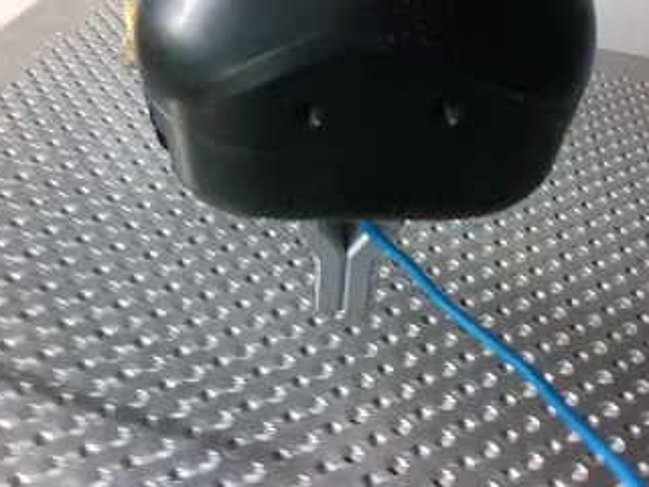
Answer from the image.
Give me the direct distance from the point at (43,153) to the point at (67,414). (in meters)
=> The 3D distance between the point at (43,153) and the point at (67,414) comes to 0.203 meters.
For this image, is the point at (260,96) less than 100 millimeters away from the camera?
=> Yes.
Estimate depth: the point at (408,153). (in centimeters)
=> In camera coordinates, the point at (408,153) has a depth of 8.5 centimeters.
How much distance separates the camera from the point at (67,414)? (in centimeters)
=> Looking through the camera, the point at (67,414) is about 26.7 centimeters away.
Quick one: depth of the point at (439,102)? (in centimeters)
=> From where the picture was taken, the point at (439,102) is about 8.0 centimeters away.
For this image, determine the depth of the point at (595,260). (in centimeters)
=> The point at (595,260) sits 39.9 centimeters from the camera.
